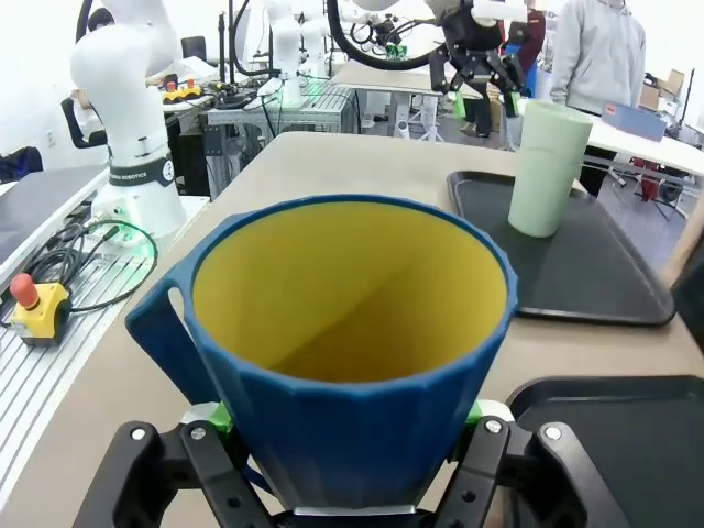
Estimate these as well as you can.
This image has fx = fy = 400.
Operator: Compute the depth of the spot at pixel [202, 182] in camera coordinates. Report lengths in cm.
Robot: 220.1 cm.
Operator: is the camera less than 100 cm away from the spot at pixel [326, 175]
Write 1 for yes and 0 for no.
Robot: 1
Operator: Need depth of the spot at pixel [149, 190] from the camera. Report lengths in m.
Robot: 0.631 m.
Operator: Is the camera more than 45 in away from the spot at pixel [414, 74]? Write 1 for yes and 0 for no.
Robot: 1
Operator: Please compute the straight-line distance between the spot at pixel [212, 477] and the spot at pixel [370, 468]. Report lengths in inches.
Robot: 1.4 in.
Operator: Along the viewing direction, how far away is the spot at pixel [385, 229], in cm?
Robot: 11.8 cm.
